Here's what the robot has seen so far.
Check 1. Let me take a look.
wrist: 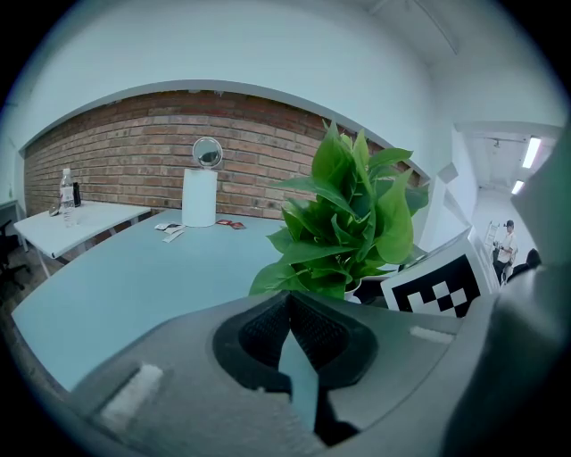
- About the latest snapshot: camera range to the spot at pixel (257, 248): 15.7in
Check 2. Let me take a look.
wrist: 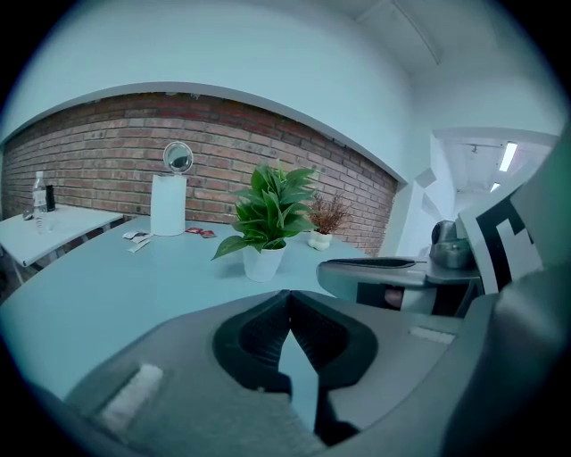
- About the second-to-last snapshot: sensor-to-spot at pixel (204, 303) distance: 7.1in
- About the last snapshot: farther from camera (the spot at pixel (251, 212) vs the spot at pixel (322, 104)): the spot at pixel (322, 104)
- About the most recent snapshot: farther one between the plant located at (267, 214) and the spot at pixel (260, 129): the spot at pixel (260, 129)
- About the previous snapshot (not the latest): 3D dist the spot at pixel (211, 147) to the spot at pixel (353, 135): 34.0in
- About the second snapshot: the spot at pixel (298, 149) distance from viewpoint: 29.1in
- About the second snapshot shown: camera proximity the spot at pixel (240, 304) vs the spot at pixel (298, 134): the spot at pixel (240, 304)
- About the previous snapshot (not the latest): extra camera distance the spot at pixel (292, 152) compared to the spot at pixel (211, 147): 8.9in
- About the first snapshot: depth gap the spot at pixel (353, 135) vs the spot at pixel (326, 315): 26.8in
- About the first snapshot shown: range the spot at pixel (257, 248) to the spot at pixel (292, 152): 22.9in
